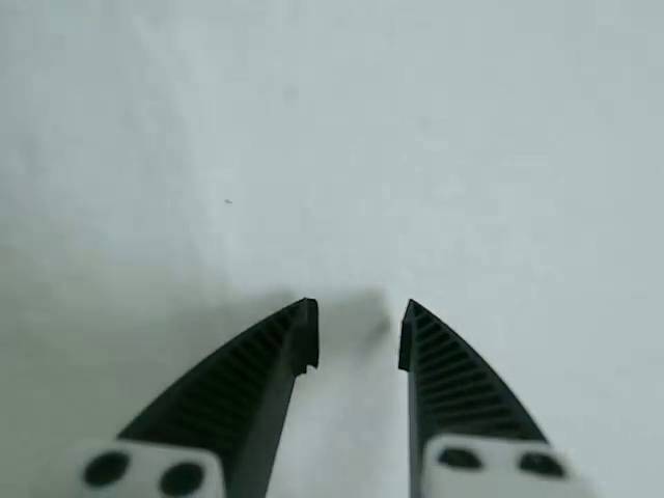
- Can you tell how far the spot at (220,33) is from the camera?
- 11.8 centimetres
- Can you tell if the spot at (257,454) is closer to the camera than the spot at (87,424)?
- yep
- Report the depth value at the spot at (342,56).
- 12.4 centimetres
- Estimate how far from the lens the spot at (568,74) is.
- 13.7 centimetres
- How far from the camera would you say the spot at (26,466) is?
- 11.7 centimetres
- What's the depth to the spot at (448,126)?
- 13.1 centimetres
